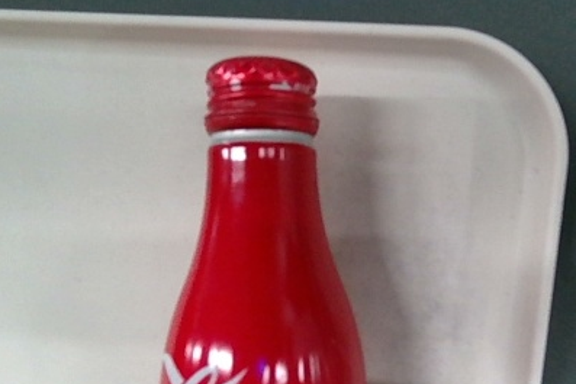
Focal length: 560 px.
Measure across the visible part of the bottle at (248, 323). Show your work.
Real size: about 4.6 cm
Edges: (173, 323), (354, 323)
Apparent size = 354 - 173 = 181 px
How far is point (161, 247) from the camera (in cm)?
19.1
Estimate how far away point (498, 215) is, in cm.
17.4
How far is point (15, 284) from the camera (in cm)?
20.0
